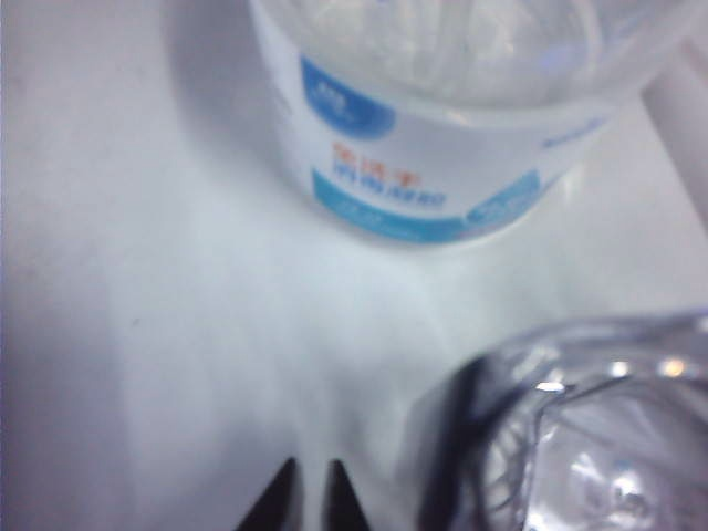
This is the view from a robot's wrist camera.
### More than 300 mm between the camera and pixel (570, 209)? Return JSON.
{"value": false}

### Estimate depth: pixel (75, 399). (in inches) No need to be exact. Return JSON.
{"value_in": 5}

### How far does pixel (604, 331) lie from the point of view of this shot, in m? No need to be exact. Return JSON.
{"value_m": 0.14}

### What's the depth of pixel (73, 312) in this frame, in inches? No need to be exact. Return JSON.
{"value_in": 5}

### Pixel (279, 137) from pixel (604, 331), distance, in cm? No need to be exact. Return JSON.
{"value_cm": 10}

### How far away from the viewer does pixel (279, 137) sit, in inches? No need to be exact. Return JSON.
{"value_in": 6}

